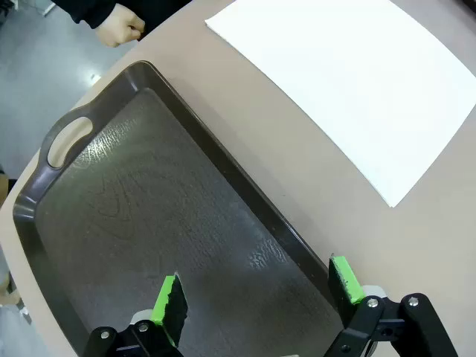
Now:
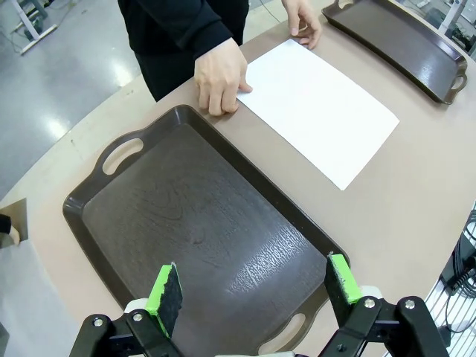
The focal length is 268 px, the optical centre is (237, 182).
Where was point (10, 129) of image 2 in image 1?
[34, 91]
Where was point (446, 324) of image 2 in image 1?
out of view
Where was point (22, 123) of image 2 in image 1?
[46, 83]
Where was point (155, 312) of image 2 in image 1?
on the gripper
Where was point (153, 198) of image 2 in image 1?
[100, 204]
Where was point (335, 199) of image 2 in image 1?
[378, 224]
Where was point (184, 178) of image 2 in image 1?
[138, 176]
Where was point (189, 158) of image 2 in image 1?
[146, 144]
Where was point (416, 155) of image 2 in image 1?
out of view
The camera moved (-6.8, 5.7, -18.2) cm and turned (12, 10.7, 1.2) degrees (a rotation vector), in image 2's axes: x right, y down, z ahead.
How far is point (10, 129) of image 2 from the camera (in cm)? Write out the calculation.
Same point in image 1: (34, 91)
Lens distortion: too large to triangulate
Estimated depth ≈ 159.7 cm
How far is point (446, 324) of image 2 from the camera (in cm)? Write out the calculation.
Same point in image 1: out of view, so can't triangulate
Estimated depth ≈ 43.4 cm
